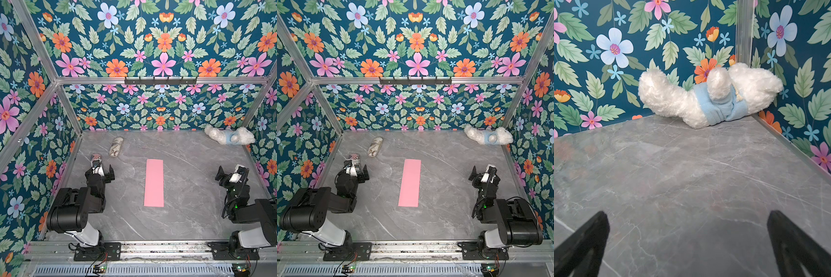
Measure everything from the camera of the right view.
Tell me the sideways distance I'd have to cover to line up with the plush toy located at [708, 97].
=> Right 4.7 centimetres.
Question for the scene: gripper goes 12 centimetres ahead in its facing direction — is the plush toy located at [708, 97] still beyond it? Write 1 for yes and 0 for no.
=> 1
